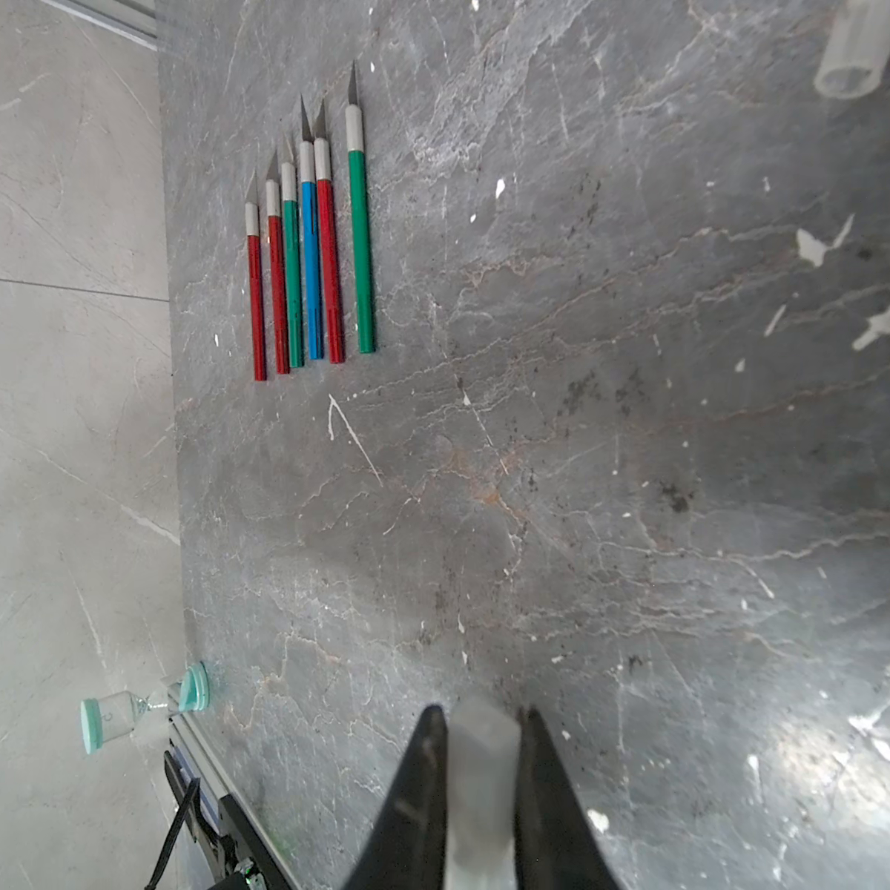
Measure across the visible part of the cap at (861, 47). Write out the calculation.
Physical size ≈ 1.4 cm
Edges: (829, 36), (889, 57)
Size in pixels = √((889 − 829)² + (57 − 36)²) = 64 px
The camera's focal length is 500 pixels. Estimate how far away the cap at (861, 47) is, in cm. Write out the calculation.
Depth = focal length × physical size / size in pixels = 500 × 1.4 / 64 = 10.9 cm
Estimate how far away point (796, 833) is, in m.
0.132
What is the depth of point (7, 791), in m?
0.531
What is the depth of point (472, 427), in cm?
21.1
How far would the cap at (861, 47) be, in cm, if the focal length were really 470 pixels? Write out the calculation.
Depth = focal length × physical size / size in pixels = 470 × 1.4 / 64 = 10.3 cm
